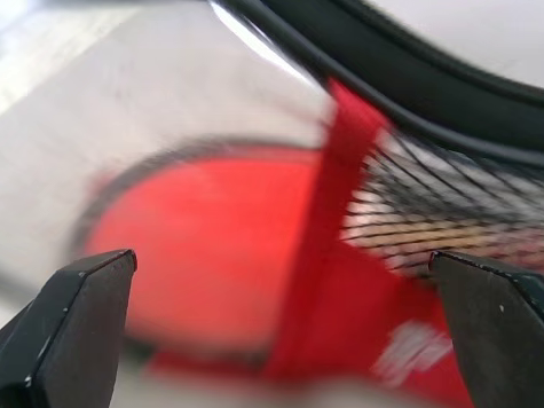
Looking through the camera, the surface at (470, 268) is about 92 millimeters away.
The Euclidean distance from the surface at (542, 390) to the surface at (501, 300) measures 17 millimeters.
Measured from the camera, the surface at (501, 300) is 80 millimeters away.
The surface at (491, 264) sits 90 millimeters from the camera.
